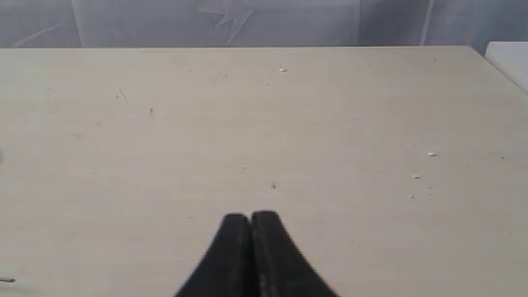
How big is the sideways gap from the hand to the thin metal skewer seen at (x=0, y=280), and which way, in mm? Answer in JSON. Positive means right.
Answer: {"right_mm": -170}
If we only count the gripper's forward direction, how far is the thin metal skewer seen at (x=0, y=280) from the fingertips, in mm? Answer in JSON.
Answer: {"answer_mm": 176}
